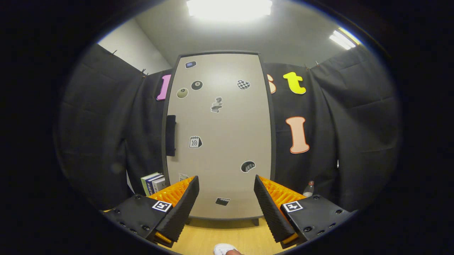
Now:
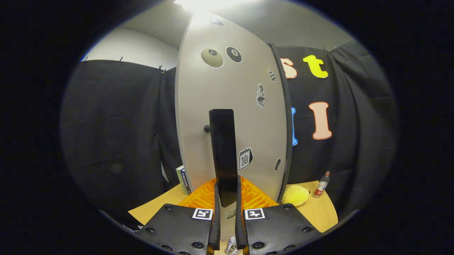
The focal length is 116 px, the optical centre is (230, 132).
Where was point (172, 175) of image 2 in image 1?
[137, 185]
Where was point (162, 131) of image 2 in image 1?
[133, 137]
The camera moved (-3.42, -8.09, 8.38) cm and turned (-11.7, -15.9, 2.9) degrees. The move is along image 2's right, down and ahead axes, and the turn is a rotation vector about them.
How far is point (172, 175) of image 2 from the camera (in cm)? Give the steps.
Same point in image 1: (137, 185)
Lens distortion: too large to triangulate
Depth by eye ≈ 102.4 cm
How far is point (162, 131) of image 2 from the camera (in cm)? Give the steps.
Same point in image 1: (133, 137)
Lens distortion: too large to triangulate
Depth by eye ≈ 99.5 cm
